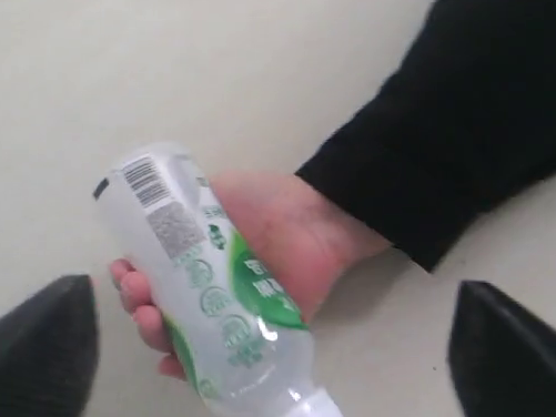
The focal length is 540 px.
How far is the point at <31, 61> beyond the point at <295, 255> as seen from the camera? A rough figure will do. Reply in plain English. Estimated 15 centimeters.
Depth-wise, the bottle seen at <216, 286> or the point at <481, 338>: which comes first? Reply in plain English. Should be the point at <481, 338>.
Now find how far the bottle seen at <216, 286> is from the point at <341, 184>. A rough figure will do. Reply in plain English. Straight line: 9 centimeters.
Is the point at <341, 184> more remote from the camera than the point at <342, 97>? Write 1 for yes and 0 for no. 0
